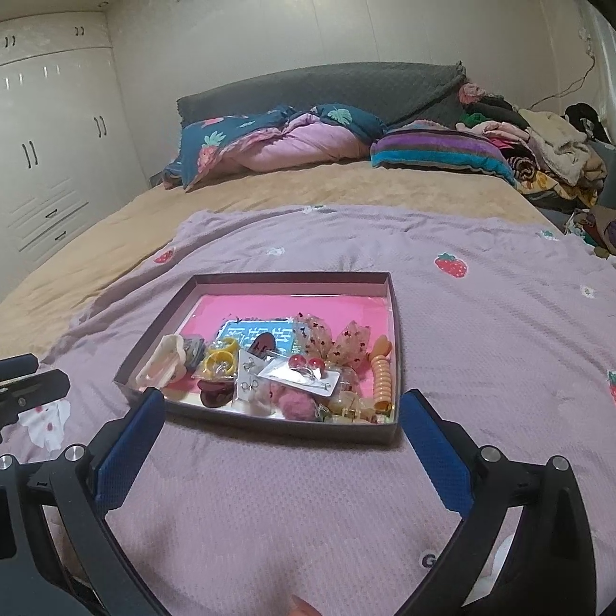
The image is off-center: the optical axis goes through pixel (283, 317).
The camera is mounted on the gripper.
Question: Tell me the x, y and z of the pink pompom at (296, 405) as seen from the camera, in millimeters, with x right, y down, z forward.
Answer: (13, 82, 245)

